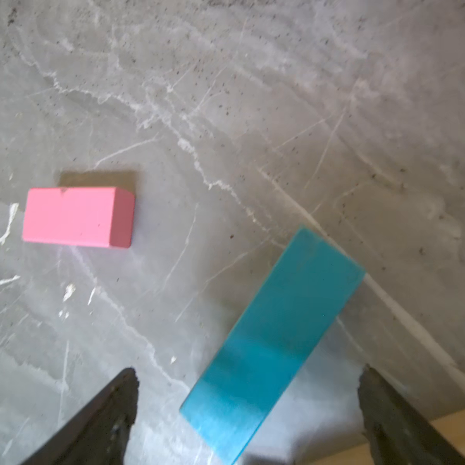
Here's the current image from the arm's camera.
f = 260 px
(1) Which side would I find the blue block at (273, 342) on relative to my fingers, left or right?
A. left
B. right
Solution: B
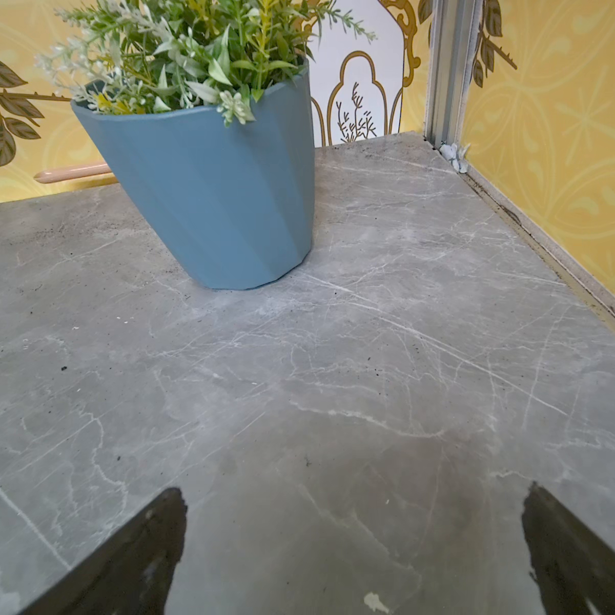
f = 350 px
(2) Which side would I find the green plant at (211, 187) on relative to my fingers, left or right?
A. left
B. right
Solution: A
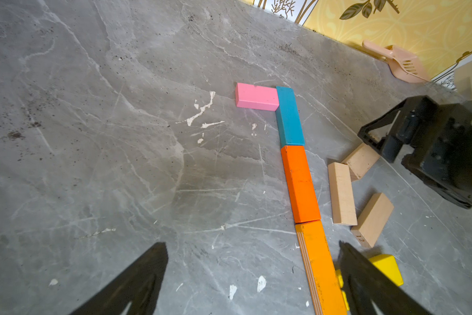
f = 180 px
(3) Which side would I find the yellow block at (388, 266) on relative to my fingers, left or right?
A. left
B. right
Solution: B
